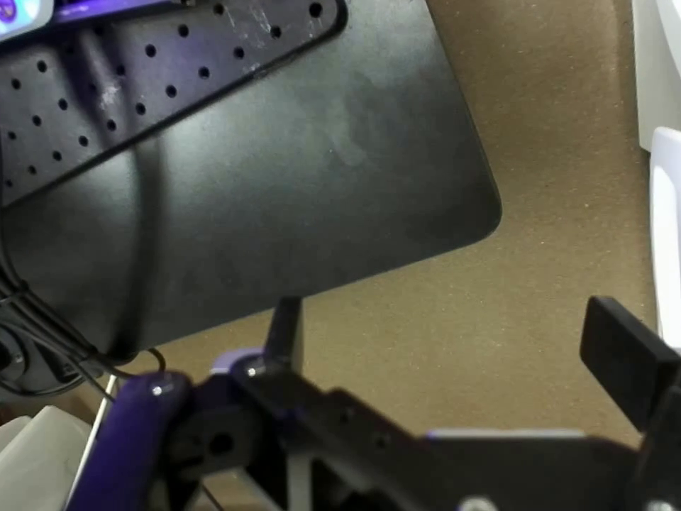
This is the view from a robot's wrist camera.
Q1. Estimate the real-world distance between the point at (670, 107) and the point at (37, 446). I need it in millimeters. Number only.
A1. 1470

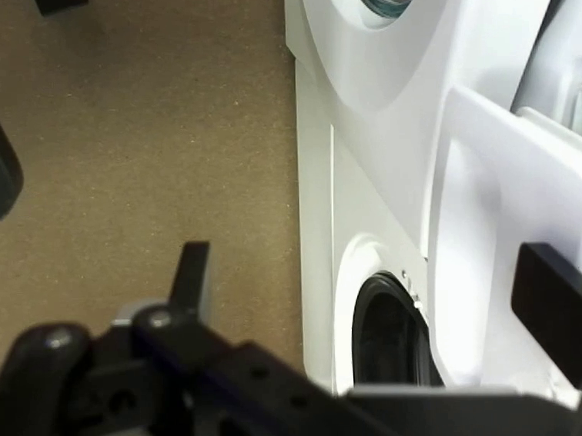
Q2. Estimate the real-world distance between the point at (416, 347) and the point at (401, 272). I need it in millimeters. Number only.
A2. 265

